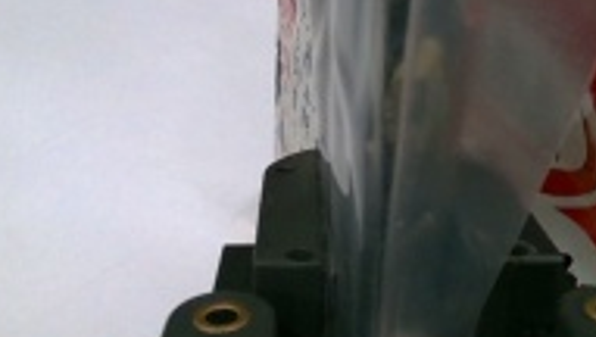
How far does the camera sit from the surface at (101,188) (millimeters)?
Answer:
377 mm
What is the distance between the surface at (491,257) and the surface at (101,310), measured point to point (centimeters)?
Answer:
28.1 cm
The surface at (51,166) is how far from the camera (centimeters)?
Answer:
38.8 cm
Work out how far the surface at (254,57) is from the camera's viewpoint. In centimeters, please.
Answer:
46.9 cm
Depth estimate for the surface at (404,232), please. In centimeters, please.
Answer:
6.3 cm
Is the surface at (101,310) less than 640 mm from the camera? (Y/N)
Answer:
Y
